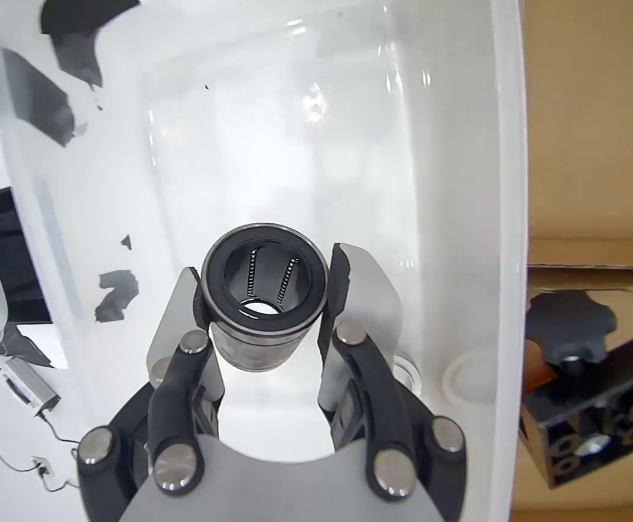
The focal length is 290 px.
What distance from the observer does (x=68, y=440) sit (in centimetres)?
109.1

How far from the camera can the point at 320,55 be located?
0.175 m

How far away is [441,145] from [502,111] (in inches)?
3.30

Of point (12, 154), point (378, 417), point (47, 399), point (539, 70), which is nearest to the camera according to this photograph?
point (378, 417)

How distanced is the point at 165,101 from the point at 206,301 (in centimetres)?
16.5

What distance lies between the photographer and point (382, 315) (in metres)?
0.097

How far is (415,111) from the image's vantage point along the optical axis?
0.174 metres

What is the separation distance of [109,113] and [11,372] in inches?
60.22

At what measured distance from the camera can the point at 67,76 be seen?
137 millimetres

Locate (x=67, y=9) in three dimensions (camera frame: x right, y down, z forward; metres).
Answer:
(-0.121, -0.123, 0.122)

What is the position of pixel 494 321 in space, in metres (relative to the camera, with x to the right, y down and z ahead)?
(0.063, 0.022, 0.106)

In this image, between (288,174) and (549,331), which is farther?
(288,174)

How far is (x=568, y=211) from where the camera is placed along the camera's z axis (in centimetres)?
17.5

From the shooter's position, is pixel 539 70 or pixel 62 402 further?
pixel 62 402

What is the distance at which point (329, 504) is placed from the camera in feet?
0.168

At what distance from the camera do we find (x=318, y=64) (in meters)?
0.176

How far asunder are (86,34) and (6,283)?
722 millimetres
